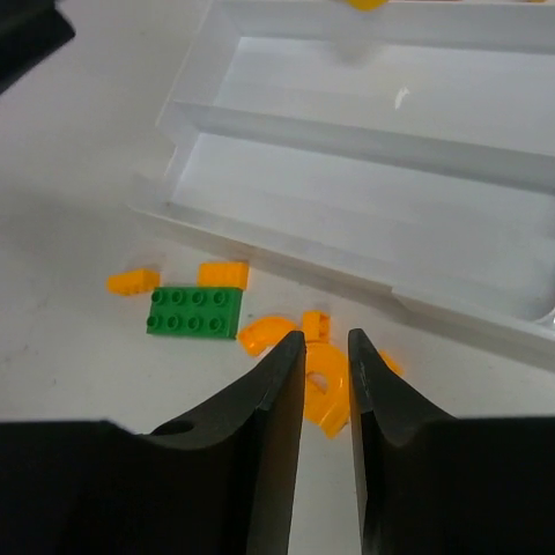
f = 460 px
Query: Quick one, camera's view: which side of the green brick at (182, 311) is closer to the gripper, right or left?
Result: right
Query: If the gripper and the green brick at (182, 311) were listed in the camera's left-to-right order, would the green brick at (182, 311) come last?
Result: no
